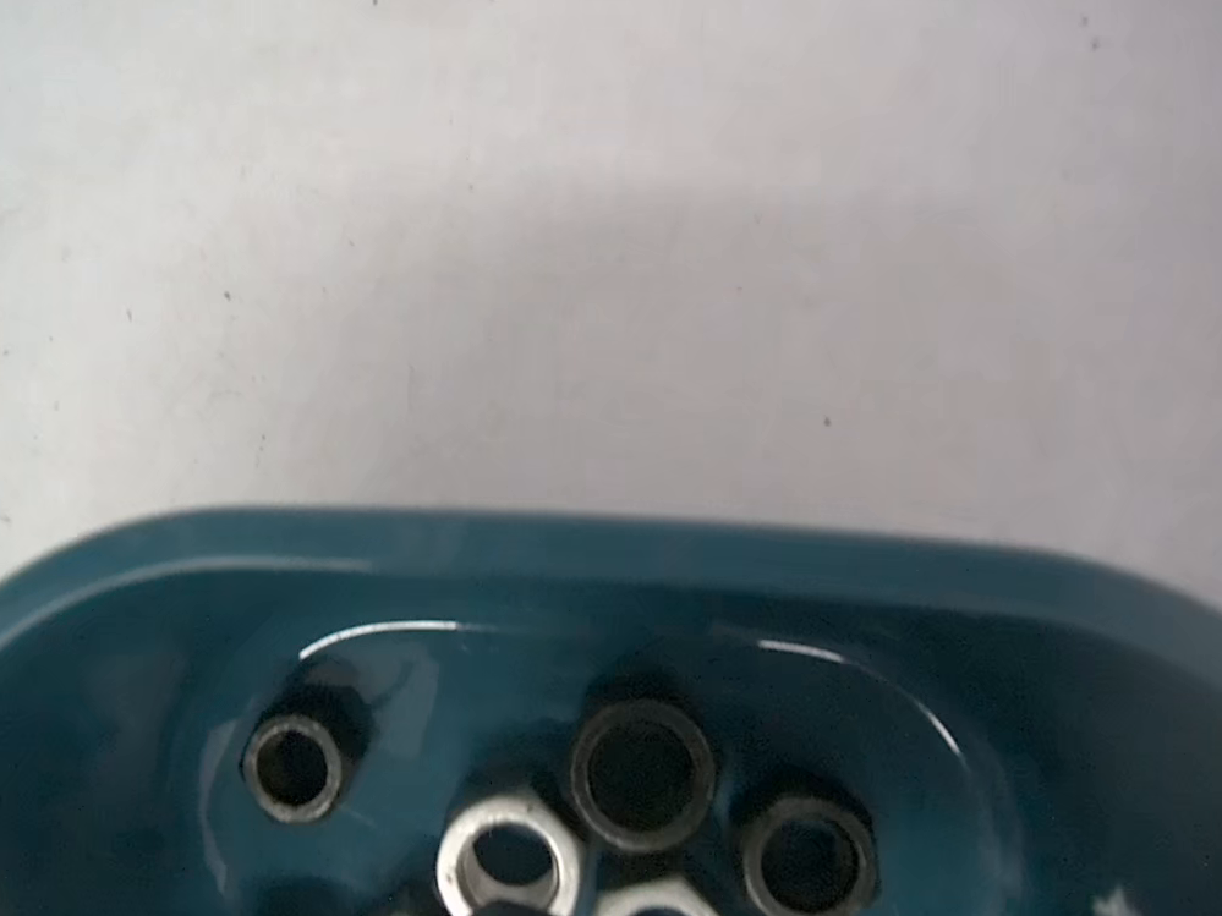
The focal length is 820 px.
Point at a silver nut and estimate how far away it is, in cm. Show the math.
Location: (510, 818)
Edge pixels: (435, 858), (583, 851)
Apparent size = √((583 − 435)² + (858 − 851)²) = 148 px
Actual size ≈ 2.3 cm
Depth = focal length × actual size / apparent size = 820 × 2.3 / 148 = 12.7 cm
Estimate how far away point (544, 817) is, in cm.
12.8
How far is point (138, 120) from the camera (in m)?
0.144
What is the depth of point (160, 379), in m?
0.145
